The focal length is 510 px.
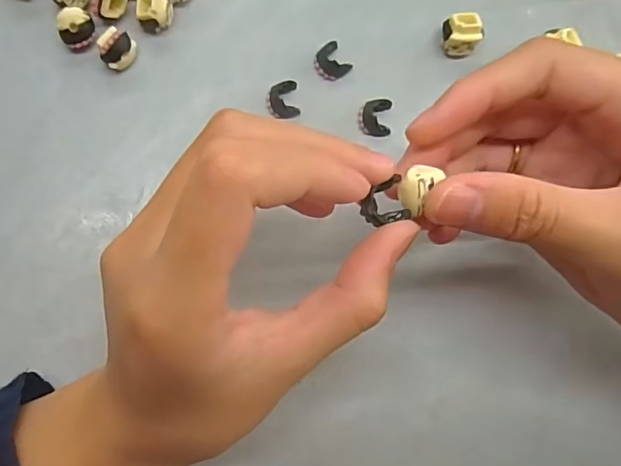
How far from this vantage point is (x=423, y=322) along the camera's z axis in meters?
0.220

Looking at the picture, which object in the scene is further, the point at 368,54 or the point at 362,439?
the point at 368,54

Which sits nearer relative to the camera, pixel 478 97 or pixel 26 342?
pixel 478 97

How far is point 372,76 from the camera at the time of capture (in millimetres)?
236

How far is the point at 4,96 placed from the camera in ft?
0.705

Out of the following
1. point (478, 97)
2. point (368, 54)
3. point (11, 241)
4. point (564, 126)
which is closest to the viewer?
point (478, 97)

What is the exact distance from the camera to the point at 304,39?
0.234 metres

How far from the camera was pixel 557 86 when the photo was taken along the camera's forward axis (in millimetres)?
166

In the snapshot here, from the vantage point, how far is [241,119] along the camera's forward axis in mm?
132

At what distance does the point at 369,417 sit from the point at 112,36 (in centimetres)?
19.5

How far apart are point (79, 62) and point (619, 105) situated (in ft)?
0.679

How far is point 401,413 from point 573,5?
19.5cm

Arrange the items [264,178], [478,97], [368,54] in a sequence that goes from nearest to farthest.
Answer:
[264,178]
[478,97]
[368,54]

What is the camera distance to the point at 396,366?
0.217 meters

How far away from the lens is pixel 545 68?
163 mm

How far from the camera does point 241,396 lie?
14.9cm

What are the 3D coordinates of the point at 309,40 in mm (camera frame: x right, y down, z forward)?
(-2, -87, 234)

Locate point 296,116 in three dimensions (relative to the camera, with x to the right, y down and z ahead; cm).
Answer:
(-0.7, -5.2, 22.9)

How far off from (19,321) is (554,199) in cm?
20.6

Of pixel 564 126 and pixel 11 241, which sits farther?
pixel 11 241

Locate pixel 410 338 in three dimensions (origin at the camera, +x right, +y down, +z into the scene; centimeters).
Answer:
(4.0, 4.4, 21.9)

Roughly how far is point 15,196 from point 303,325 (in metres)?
0.147

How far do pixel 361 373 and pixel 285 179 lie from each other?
123 mm
